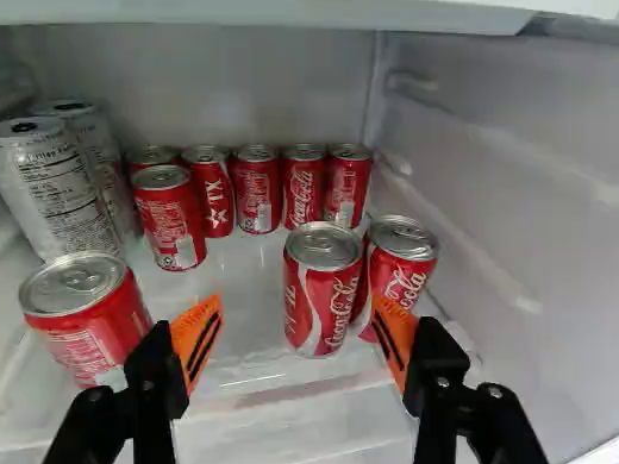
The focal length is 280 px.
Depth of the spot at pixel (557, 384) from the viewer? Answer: 186 mm.
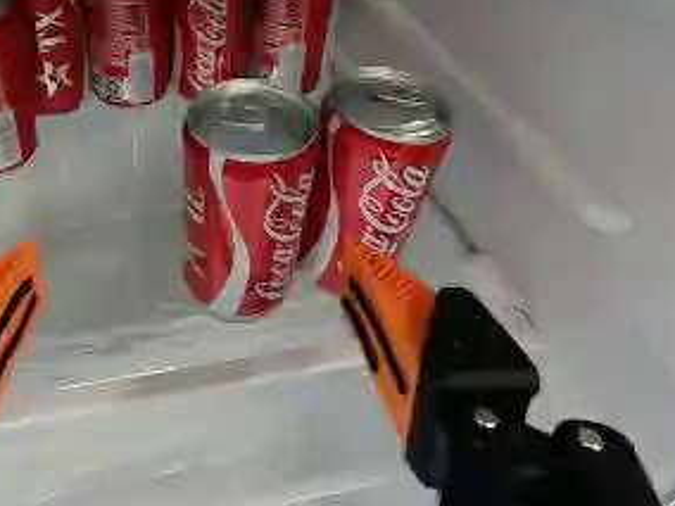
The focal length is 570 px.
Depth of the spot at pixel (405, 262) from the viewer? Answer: 344 mm.
